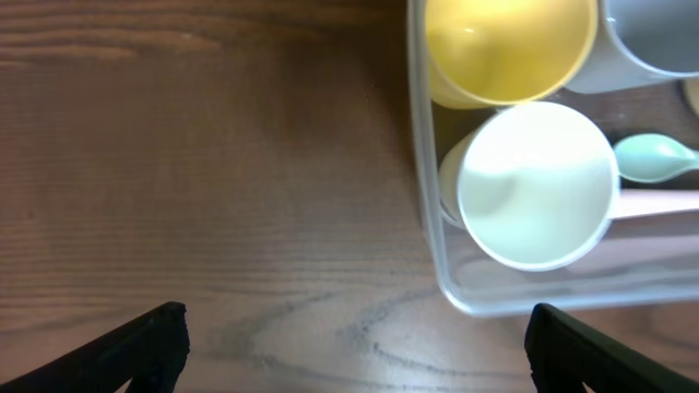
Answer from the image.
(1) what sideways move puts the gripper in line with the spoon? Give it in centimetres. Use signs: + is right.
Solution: +20.8
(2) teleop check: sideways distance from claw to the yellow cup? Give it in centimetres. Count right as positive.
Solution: +9.3
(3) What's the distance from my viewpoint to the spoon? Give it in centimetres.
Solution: 24.2
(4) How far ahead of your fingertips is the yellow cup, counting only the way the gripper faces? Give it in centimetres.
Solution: 15.6
